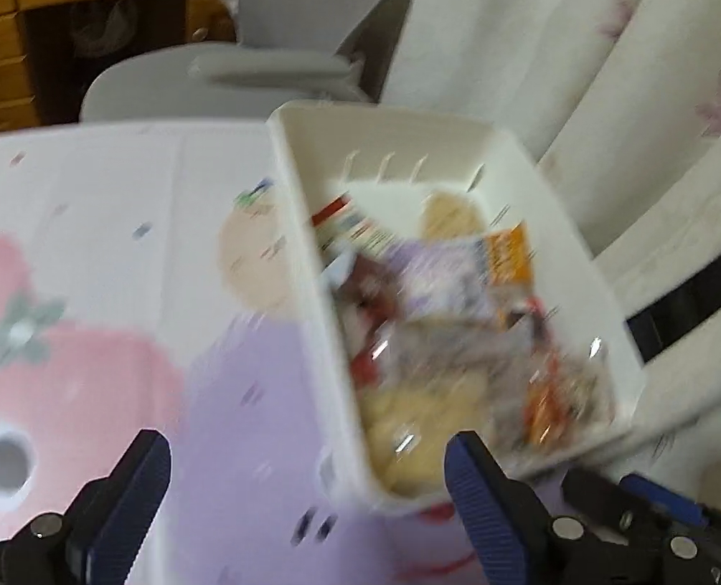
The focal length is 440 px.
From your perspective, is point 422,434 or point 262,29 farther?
point 262,29

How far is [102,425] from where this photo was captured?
25.0cm

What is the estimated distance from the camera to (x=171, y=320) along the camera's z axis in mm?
307

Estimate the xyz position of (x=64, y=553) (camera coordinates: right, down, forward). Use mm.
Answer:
(-54, 49, 58)

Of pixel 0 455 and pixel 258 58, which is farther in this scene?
pixel 258 58

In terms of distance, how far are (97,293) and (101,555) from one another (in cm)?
29.0

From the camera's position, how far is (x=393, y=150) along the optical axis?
420 millimetres

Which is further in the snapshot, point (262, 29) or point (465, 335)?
point (262, 29)

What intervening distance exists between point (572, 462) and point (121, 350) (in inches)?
14.90

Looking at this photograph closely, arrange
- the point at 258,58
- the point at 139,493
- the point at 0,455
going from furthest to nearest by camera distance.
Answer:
the point at 258,58, the point at 0,455, the point at 139,493

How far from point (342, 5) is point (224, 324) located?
599 mm

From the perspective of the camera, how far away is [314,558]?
24.4 centimetres

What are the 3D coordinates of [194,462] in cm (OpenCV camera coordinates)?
(-10.6, 11.0, 25.7)

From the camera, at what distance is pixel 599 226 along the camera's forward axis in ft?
1.158

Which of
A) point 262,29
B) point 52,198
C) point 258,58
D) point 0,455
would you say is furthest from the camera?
point 262,29

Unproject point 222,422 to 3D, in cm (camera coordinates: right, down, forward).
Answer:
(-9.1, 8.7, 27.7)

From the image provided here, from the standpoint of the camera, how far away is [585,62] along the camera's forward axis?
321 millimetres

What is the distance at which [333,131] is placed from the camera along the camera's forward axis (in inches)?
14.99

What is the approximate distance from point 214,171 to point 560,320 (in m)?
0.356

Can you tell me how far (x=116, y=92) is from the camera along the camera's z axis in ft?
2.431

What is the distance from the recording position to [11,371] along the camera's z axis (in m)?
0.246

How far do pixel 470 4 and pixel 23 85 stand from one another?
1268 millimetres

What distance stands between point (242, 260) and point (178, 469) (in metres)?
0.175
